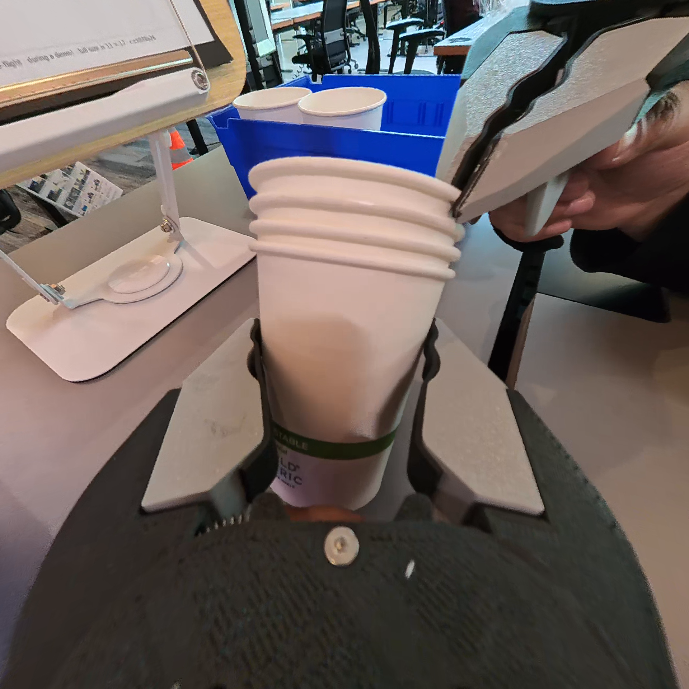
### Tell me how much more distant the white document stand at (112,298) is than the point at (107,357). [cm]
by 4.1 cm

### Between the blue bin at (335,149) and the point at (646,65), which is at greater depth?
That's the blue bin at (335,149).

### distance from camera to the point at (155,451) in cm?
It's roughly 7.0 cm from the lens.

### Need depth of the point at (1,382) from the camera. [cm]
Roughly 24.4 cm from the viewpoint.

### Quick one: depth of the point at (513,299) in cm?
The point at (513,299) sits about 26.6 cm away.

